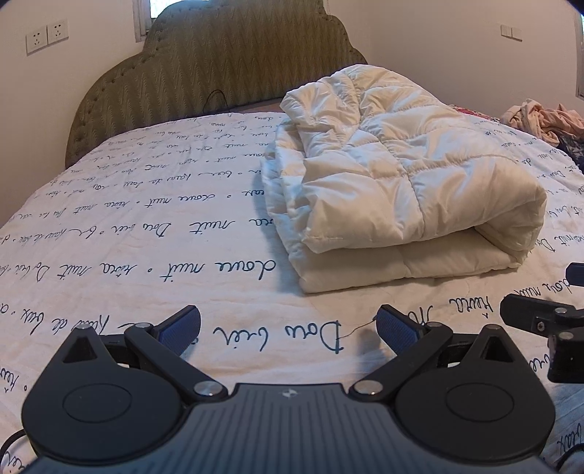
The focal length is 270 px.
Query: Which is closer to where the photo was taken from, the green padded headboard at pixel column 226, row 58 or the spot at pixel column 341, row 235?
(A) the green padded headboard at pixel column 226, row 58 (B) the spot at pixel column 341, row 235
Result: (B) the spot at pixel column 341, row 235
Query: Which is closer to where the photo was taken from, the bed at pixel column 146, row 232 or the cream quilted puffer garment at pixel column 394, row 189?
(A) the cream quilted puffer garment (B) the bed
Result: (A) the cream quilted puffer garment
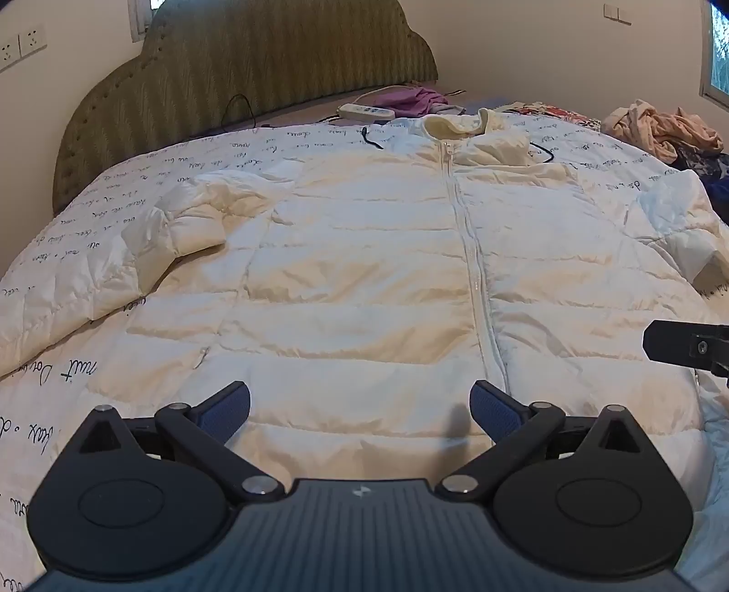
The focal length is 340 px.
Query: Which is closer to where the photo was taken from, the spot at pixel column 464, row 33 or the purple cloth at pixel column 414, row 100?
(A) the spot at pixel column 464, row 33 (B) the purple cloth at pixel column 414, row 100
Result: (B) the purple cloth at pixel column 414, row 100
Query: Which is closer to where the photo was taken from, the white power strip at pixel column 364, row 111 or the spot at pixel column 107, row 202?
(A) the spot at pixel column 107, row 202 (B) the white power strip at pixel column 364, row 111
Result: (A) the spot at pixel column 107, row 202
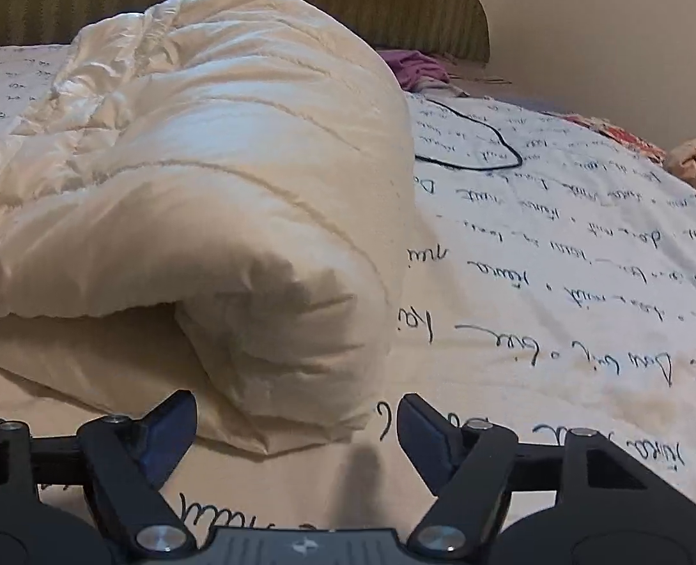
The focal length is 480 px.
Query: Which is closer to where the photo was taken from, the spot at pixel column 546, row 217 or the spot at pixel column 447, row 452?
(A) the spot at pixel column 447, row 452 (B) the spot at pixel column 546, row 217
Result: (A) the spot at pixel column 447, row 452
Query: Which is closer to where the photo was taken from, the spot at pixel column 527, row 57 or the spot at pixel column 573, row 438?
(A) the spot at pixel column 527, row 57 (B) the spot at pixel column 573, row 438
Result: (B) the spot at pixel column 573, row 438
